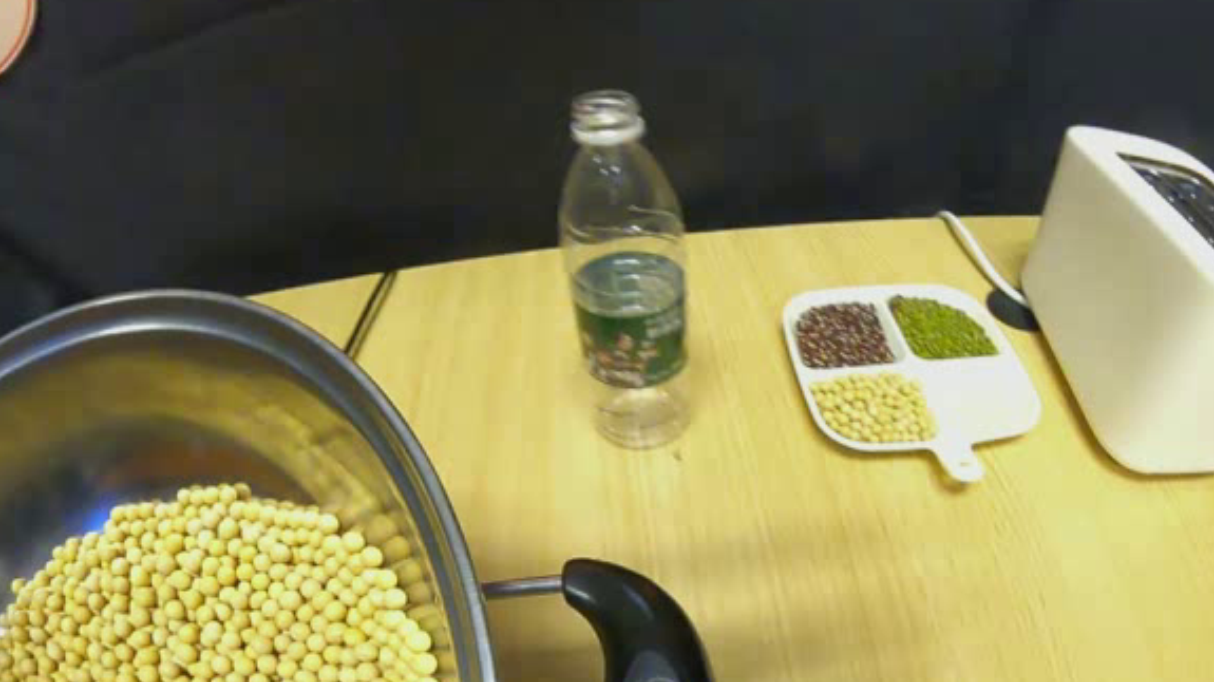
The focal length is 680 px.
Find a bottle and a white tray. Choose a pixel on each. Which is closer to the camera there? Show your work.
Bottle: at (615, 218), depth ≈ 32.4 cm
White tray: at (982, 398), depth ≈ 38.9 cm
Comparison: 32.4 < 38.9
Closer: bottle
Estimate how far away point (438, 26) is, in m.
0.520
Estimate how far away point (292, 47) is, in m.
0.522
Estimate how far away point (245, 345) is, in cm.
18.4
